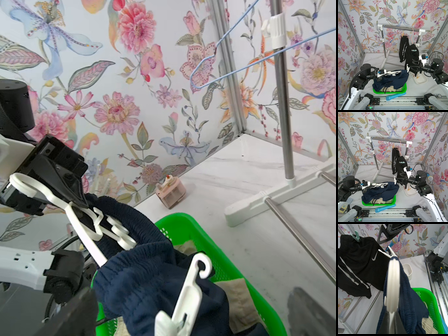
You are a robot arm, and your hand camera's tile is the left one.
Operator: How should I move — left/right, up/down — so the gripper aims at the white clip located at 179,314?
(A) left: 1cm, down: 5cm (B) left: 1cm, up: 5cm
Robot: (A) left: 1cm, down: 5cm
